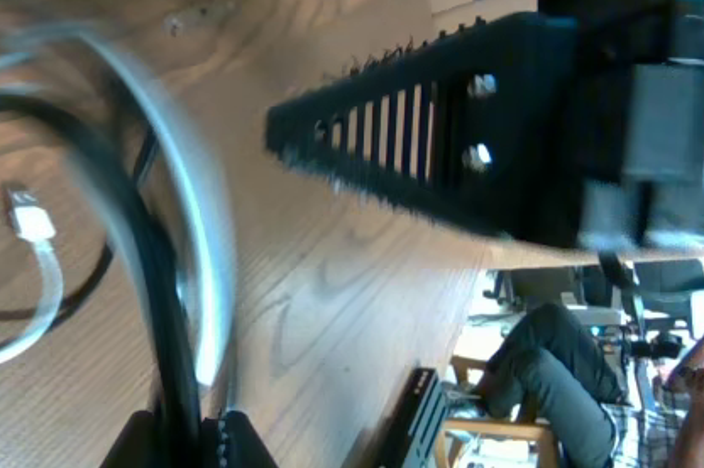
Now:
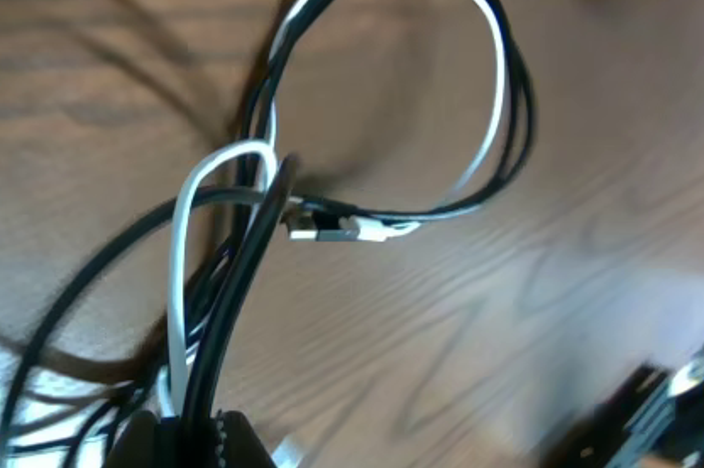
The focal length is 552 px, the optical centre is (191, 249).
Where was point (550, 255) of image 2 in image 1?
[291, 308]
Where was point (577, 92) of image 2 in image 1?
[271, 162]
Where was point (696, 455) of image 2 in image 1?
[509, 408]
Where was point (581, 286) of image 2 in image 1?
[331, 324]
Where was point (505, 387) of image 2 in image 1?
[282, 443]
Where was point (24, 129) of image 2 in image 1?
out of view
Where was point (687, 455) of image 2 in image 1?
[504, 410]
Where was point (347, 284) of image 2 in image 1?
[67, 413]
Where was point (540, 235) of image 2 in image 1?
[274, 294]
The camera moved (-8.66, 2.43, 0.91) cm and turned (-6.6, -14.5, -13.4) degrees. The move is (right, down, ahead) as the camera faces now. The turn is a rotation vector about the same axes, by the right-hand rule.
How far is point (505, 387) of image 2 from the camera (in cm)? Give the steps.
Same point in image 1: (282, 443)
Lens distortion: small
Without the rotation = (282, 443) rotated by (6.6, 14.5, 13.4) degrees = (384, 417)
Shift in x = 384 - 505 = -121 px
Pixels from centre = 384 - 191 = 193 px
Depth = (focal length * move right - pixels from centre * move ahead) / shift = (552 * (-8.66) - 193 * 0.91) / (-121) = (-4780.32 - 175.63) / (-121) = -4955.95 / (-121) = 41.0 cm
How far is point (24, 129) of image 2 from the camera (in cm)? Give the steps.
Same point in image 1: out of view, so can't triangulate
Depth by eye ≈ 18.8 cm
